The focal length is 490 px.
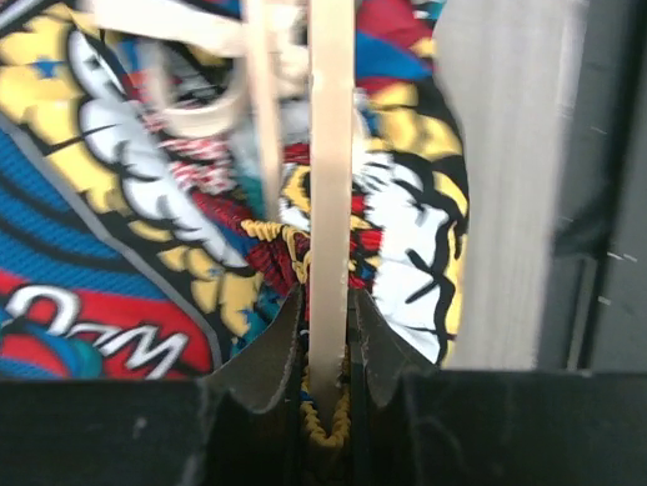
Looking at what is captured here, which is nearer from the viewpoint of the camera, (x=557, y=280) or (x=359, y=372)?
(x=359, y=372)

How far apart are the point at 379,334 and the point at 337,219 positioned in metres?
0.030

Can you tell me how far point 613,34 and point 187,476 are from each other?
9.43 inches

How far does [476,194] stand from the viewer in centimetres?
22.1

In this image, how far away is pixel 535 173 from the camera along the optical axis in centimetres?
21.4

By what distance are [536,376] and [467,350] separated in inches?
8.70

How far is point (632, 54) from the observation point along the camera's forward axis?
0.202m

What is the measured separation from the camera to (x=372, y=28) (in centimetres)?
18.2

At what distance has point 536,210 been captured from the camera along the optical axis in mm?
219

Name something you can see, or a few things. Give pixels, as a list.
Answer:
- white drawstring (169,19)

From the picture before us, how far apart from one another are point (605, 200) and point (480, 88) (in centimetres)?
8.0

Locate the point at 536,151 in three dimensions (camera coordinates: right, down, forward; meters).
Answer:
(0.094, -0.040, 0.212)

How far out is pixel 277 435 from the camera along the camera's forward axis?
6.2 centimetres

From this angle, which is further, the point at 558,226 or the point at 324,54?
the point at 558,226

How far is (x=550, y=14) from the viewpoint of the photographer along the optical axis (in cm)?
19.5

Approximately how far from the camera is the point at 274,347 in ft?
0.317

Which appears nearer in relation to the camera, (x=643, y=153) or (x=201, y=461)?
(x=201, y=461)

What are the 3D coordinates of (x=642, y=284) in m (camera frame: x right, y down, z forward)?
(0.148, 0.019, 0.220)
